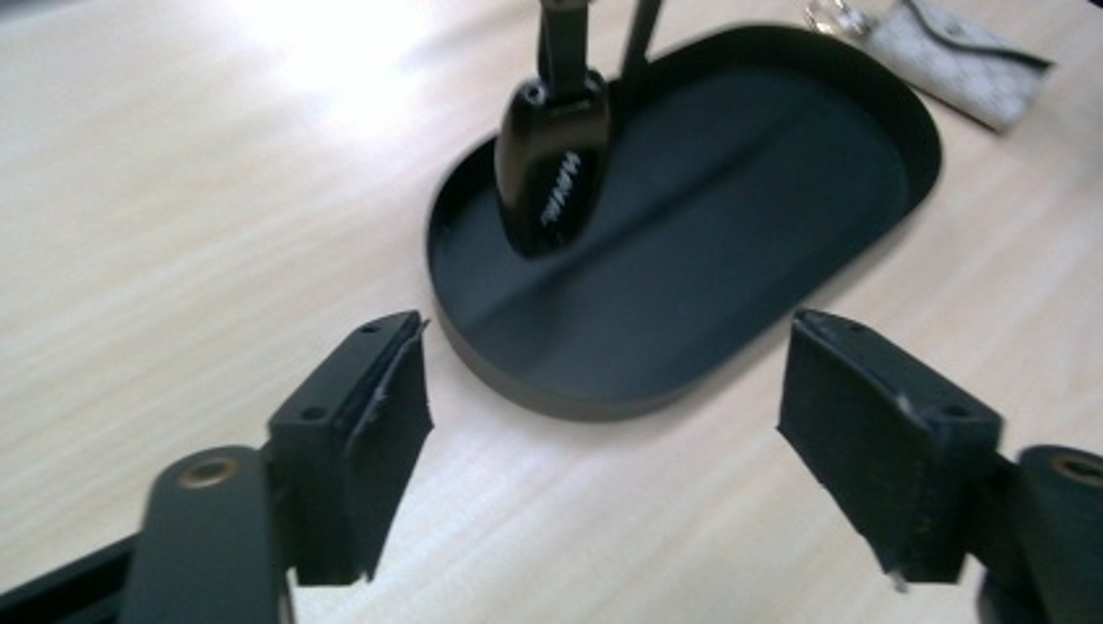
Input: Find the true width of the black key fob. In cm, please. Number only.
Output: 3.8
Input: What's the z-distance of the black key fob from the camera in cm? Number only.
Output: 18.9
